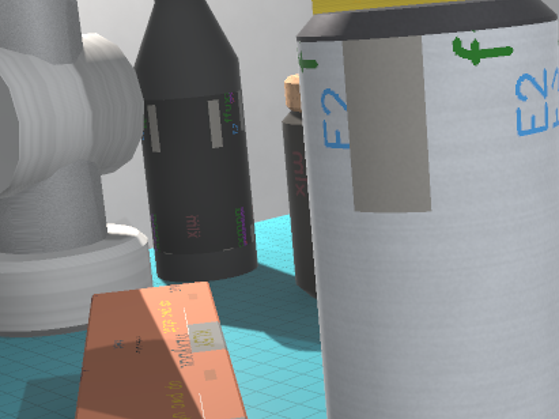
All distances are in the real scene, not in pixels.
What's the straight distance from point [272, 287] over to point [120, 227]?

Approx. 8.1 cm.

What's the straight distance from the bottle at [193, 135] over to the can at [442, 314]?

Approx. 36.8 cm.

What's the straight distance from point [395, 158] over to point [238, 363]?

Approx. 24.5 cm.

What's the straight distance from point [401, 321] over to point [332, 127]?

Approx. 4.0 cm.

